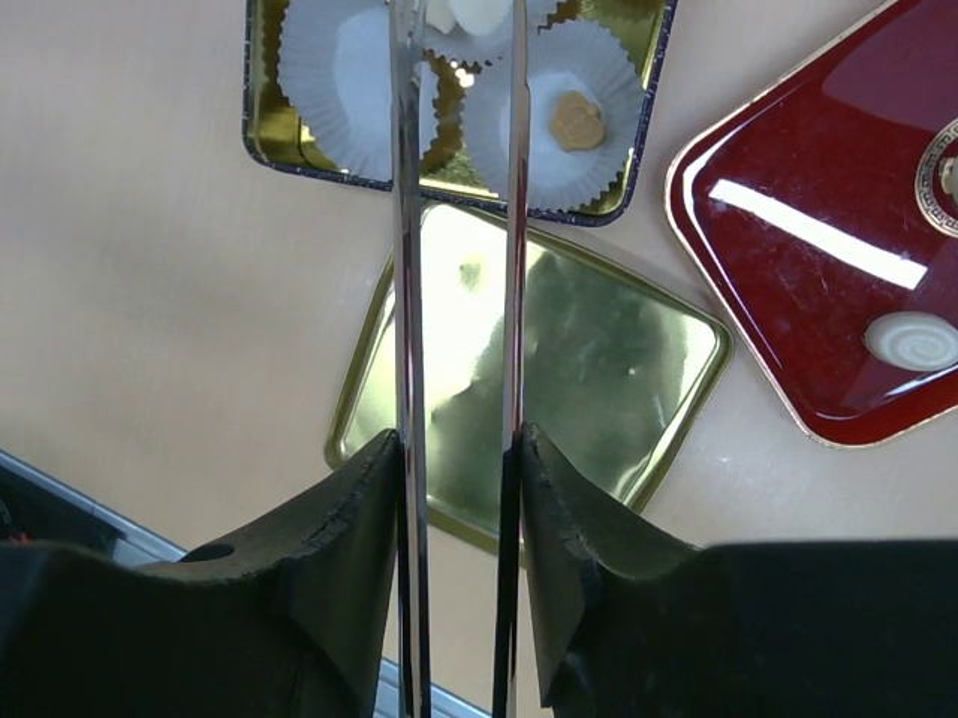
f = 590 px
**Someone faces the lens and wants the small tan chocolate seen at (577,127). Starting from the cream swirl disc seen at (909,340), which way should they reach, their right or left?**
right

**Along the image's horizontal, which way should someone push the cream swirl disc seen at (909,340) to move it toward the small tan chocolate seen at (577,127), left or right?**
left

